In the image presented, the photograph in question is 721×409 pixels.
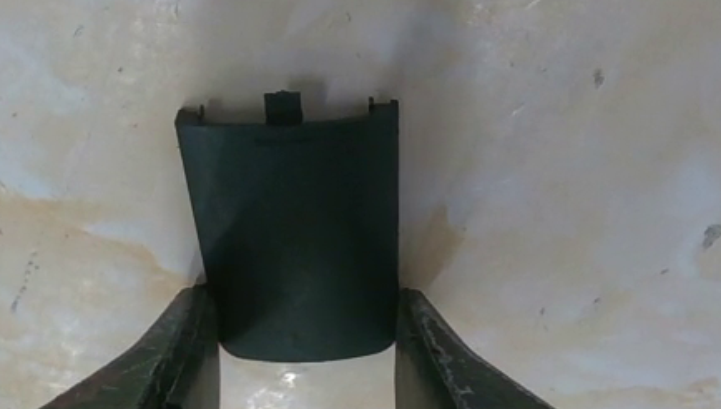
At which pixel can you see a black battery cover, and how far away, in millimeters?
(291,215), 131 millimeters

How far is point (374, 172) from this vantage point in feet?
0.420

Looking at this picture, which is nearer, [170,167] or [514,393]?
[514,393]

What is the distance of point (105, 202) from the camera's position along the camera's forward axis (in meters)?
0.135

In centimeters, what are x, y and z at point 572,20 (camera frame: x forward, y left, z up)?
(11.8, -3.4, 3.0)

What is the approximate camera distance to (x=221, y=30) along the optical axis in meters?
0.117

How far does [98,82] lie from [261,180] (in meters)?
0.033

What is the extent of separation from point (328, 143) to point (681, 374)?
0.334ft

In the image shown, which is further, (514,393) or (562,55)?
(562,55)

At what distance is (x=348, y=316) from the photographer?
145mm

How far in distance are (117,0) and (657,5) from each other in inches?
3.43

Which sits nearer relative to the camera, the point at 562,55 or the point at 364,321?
the point at 562,55

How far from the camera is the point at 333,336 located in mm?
147

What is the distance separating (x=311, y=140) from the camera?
12.3cm

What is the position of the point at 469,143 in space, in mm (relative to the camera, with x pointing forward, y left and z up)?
(130, -19, 11)

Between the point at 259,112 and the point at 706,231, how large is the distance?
0.090m

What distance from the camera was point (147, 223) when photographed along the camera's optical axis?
0.138 meters

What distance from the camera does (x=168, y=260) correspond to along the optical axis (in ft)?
0.470
